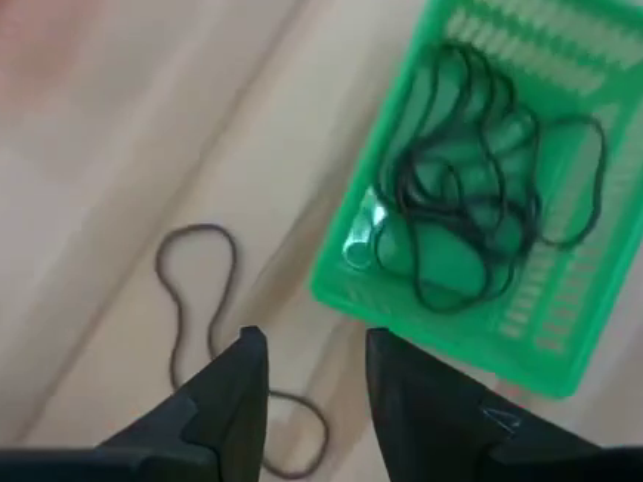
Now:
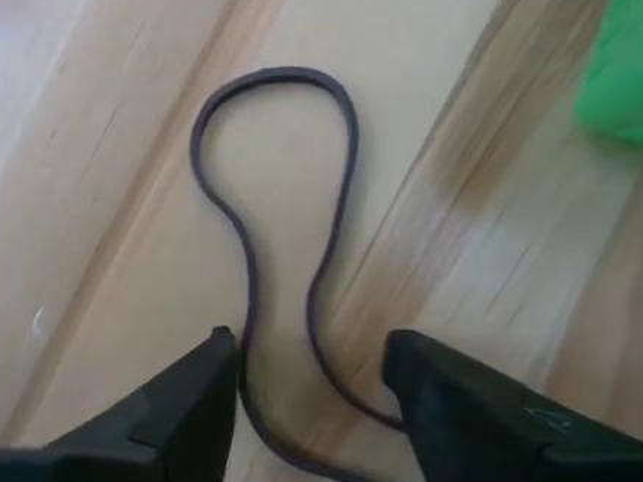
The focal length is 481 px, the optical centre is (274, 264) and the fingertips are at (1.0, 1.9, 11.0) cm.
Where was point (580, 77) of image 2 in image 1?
[321, 252]
